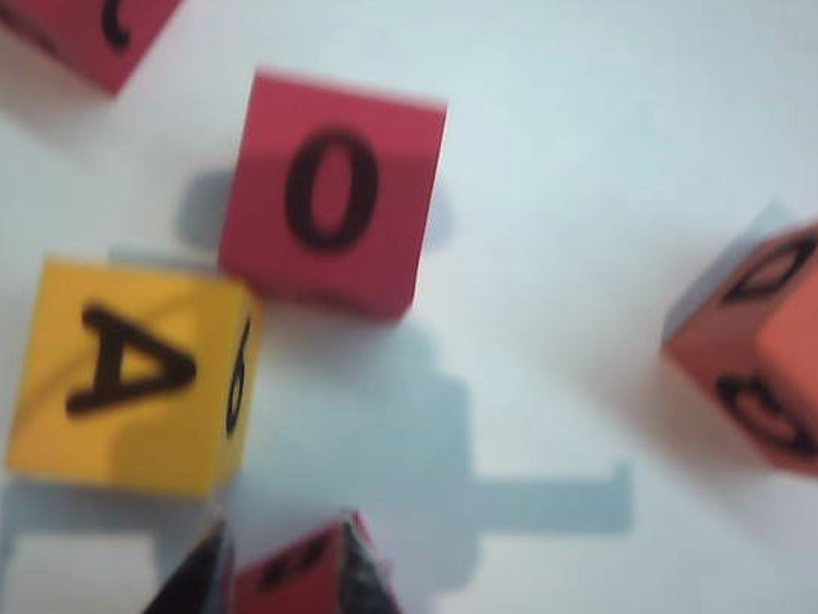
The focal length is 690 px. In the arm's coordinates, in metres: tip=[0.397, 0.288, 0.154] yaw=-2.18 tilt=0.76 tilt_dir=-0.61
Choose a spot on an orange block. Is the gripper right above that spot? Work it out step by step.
Orange block: at (750, 346)
Where the gripper would land: (318, 470)
Offset right in the image ≈ 0.108 m
Offset up in the image ≈ 0.036 m
Image right, in the arm's axes = (cos(yaw), sin(yaw)) = (cos(-2.18), sin(-2.18)) = (-0.572, -0.820)
Image up, in the arm's axes = (-sin(yaw), cos(yaw)) = (0.820, -0.572)
Move = offset right × image right + offset up × image up = 0.108 × (-0.572, -0.820) + 0.036 × (0.820, -0.572) = (-0.032, -0.109) m
New position = tip + move = (0.397, 0.288) + (-0.032, -0.109) = (0.365, 0.179) m
Distance to move = √((-0.032)² + (-0.109)²) = 0.114 m
Lined up (within 0.02 m)? 0.114 ≥ 0.02, so no
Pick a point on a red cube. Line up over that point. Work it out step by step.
Red cube: at (323, 585)
Where the gripper would land: (318, 470)
Offset right in the image ≈ 0.005 m
Offset up in the image ≈ -0.022 m
Image right, in the arm's axes = (cos(yaw), sin(yaw)) = (cos(-2.18), sin(-2.18)) = (-0.572, -0.820)
Image up, in the arm's axes = (-sin(yaw), cos(yaw)) = (0.820, -0.572)
Move = offset right × image right + offset up × image up = 0.005 × (-0.572, -0.820) + (-0.022) × (0.820, -0.572) = (-0.021, 0.008) m
New position = tip + move = (0.397, 0.288) + (-0.021, 0.008) = (0.376, 0.296) m
Distance to move = √((-0.021)² + 0.008²) = 0.022 m
Lined up before moving (within 0.02 m)? 0.022 ≥ 0.02, so no
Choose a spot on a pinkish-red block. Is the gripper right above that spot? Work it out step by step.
Pinkish-red block: at (335, 166)
Where the gripper would land: (318, 470)
Offset right in the image ≈ 0.005 m
Offset up in the image ≈ 0.079 m
Image right, in the arm's axes = (cos(yaw), sin(yaw)) = (cos(-2.18), sin(-2.18)) = (-0.572, -0.820)
Image up, in the arm's axes = (-sin(yaw), cos(yaw)) = (0.820, -0.572)
Move = offset right × image right + offset up × image up = 0.005 × (-0.572, -0.820) + 0.079 × (0.820, -0.572) = (0.062, -0.049) m
New position = tip + move = (0.397, 0.288) + (0.062, -0.049) = (0.459, 0.239) m
Distance to move = √(0.062² + (-0.049)²) = 0.079 m
Lined up (within 0.02 m)? 0.079 ≥ 0.02, so no
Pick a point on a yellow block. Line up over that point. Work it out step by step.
Yellow block: at (161, 426)
Where the gripper would land: (318, 470)
Offset right in the image ≈ -0.036 m
Offset up in the image ≈ 0.013 m
Image right, in the arm's axes = (cos(yaw), sin(yaw)) = (cos(-2.18), sin(-2.18)) = (-0.572, -0.820)
Image up, in the arm's axes = (-sin(yaw), cos(yaw)) = (0.820, -0.572)
Move = offset right × image right + offset up × image up = -0.036 × (-0.572, -0.820) + 0.013 × (0.820, -0.572) = (0.031, 0.022) m
New position = tip + move = (0.397, 0.288) + (0.031, 0.022) = (0.428, 0.310) m
Distance to move = √(0.031² + 0.022²) = 0.038 m
Lined up before moving (within 0.02 m)? 0.038 ≥ 0.02, so no
